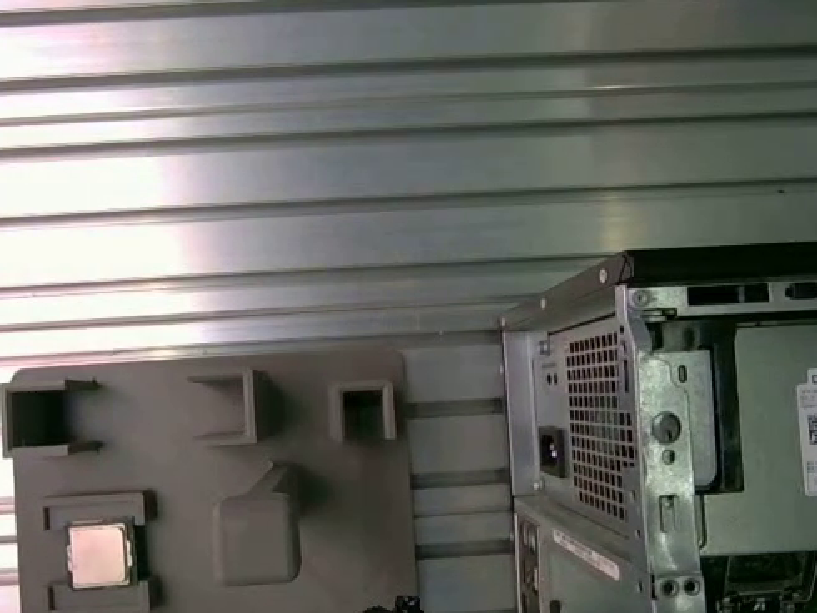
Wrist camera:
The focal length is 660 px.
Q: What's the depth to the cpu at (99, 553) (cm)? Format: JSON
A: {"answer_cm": 34.9}
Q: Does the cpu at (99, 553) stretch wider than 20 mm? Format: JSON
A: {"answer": true}
